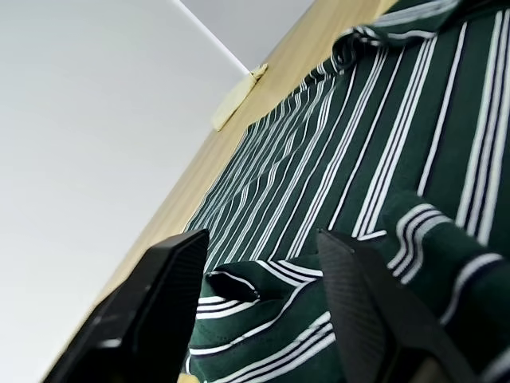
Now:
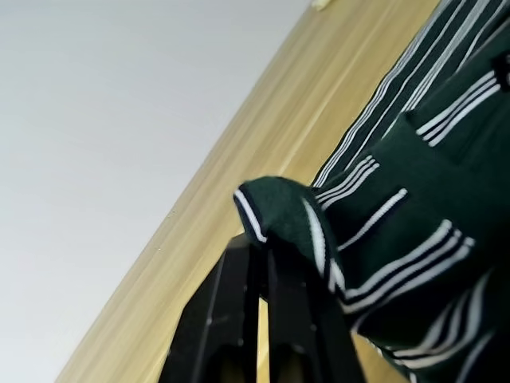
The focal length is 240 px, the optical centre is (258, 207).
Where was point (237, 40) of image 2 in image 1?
[125, 142]
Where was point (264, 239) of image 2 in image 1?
moved
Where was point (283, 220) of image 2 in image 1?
moved
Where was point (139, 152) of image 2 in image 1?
[22, 245]
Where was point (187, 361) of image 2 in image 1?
on the gripper
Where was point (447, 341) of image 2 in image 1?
moved
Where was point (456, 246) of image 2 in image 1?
moved
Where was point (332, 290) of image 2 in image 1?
on the gripper
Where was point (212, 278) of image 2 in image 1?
on the gripper
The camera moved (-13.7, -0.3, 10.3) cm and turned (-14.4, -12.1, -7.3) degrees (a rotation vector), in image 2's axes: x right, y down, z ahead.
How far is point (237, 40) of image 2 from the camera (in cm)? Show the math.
In image 1: (125, 142)
Lens distortion: small
Without the rotation = (125, 142) rotated by (14.4, 12.1, 7.3) degrees = (188, 66)
Parallax in x = 188 - 237 = -49 px
Pixels from centre = 188 - 258 = -70 px
Depth = (focal length * move right - pixels from centre * move ahead) / parallax = (240 * (-13.7) - (-70) * 10.3) / (-49) = (-3288 - (-721)) / (-49) = -2567 / (-49) = 52.4 cm
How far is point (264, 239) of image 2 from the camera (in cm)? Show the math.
In image 1: it moved, so can't triangulate
Depth by eye ≈ 7.1 cm
